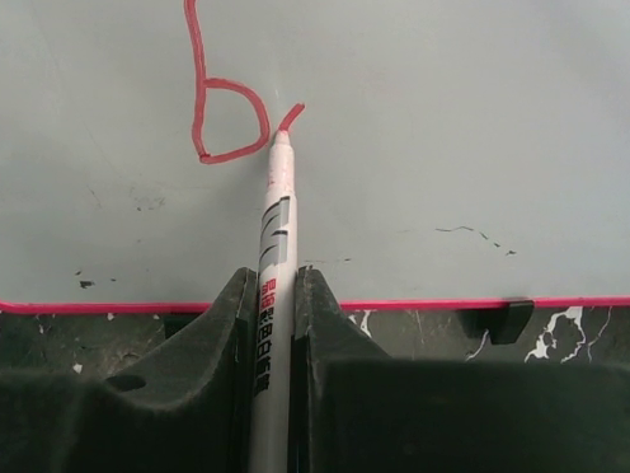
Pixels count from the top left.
Operator: I need to know if the point at (372,225) is closer than 0.1 meters to the camera. True or false?
Robot: false
Operator: Distance between the point at (241,366) and the point at (315,307) please
Give it in meters. Round it.
Robot: 0.02 meters
Operator: depth from camera for the point at (19,82)
Give it in meters. Round it.
Robot: 0.16 meters
